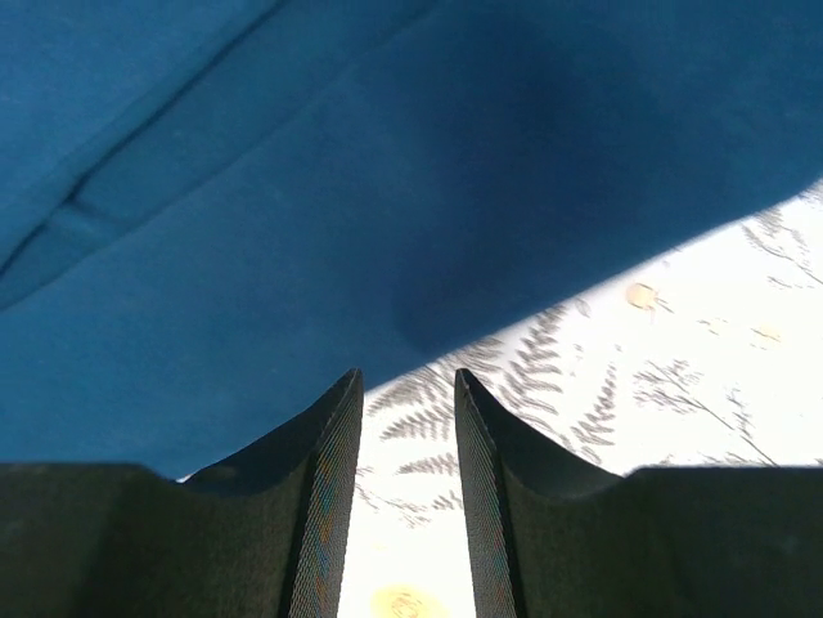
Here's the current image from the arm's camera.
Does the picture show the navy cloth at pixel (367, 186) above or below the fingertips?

In the picture, the navy cloth at pixel (367, 186) is above the fingertips.

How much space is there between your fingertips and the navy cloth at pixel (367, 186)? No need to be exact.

The gap is 0.07 m.

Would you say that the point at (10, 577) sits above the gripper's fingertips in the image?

No.

